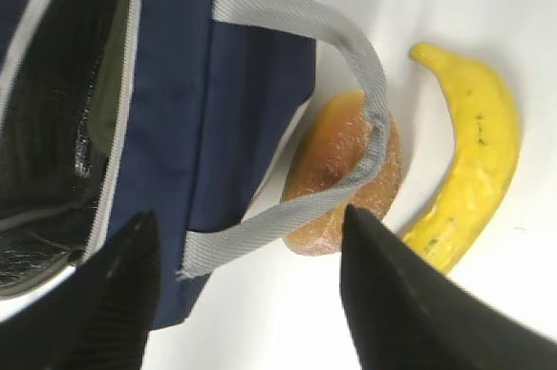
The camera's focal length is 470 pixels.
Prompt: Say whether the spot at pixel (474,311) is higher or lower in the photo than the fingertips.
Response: Lower

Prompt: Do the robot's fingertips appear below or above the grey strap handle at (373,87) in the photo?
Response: Below

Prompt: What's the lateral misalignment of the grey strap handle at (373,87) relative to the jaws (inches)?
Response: 2.7 inches right

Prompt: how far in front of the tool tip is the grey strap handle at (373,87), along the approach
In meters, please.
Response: Approximately 0.140 meters

